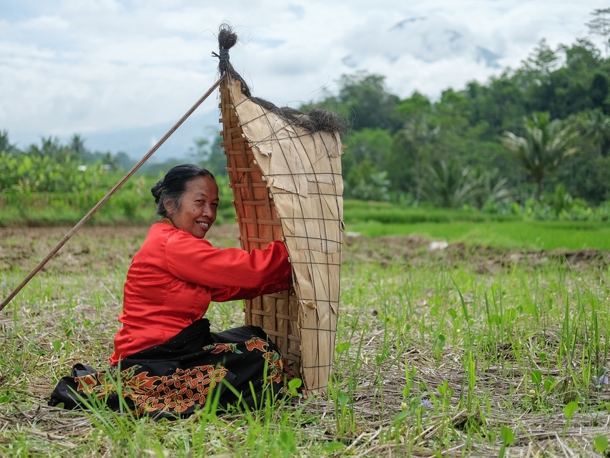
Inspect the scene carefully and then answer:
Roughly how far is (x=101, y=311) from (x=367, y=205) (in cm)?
1521

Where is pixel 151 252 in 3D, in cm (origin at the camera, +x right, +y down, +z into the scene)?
(-62, 10, 237)

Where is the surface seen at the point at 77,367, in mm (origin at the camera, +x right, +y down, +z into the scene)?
(-946, 576, 2418)

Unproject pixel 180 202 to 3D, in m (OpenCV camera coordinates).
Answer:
(-0.53, -0.11, 2.48)

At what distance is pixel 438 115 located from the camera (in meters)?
31.1

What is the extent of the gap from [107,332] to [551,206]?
510 inches

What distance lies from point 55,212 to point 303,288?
26.4ft

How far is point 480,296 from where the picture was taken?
3.85 metres

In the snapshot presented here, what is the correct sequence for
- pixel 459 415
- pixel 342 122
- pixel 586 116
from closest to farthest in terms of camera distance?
pixel 459 415 < pixel 342 122 < pixel 586 116

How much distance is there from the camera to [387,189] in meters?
28.5

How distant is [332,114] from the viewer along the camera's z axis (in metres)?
2.61

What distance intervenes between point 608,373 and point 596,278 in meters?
2.53

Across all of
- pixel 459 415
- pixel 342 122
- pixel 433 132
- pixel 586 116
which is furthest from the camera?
pixel 433 132

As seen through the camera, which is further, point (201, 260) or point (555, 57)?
point (555, 57)

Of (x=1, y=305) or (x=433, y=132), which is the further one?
(x=433, y=132)

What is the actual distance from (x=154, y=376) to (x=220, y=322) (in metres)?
1.43

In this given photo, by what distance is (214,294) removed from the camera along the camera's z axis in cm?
261

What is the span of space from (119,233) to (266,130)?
798 cm

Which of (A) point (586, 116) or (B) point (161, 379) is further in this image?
(A) point (586, 116)

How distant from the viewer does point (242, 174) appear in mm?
3078

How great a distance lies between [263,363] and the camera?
2459 millimetres

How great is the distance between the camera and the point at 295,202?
7.83 feet

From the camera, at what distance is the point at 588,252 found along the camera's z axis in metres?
6.50
